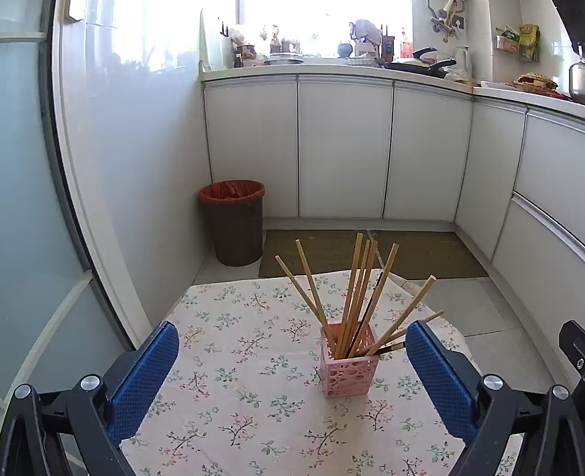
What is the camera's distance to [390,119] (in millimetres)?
1067

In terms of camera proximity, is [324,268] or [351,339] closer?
[351,339]

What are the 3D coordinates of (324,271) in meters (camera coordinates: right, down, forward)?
(0.124, 0.132, 1.096)

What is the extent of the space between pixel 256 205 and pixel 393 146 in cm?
64.3

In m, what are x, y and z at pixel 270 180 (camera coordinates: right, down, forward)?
(-0.097, -0.257, 1.239)

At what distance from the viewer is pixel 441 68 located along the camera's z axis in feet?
3.45

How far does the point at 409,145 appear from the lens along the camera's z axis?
1117mm

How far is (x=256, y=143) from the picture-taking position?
115.3 cm

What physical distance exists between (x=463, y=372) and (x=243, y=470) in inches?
13.69

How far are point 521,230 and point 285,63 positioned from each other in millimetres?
1373

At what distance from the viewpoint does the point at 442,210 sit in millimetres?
1262

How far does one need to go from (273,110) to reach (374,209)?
0.65 m

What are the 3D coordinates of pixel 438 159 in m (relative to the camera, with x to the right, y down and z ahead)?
(0.668, -0.364, 1.134)

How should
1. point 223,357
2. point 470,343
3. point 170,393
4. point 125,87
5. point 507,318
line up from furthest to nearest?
point 507,318 > point 470,343 > point 125,87 > point 223,357 > point 170,393

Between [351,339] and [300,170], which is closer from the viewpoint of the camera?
[351,339]

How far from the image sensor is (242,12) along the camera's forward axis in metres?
1.34

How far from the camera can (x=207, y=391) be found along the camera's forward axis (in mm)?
382

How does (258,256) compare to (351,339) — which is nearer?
(351,339)

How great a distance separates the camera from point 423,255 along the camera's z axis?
3.854 ft

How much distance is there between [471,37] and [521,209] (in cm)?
124.7

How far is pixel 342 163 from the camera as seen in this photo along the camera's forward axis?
46.55 inches

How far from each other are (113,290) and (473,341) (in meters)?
0.98

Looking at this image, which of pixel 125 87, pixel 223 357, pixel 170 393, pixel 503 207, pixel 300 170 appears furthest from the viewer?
pixel 300 170
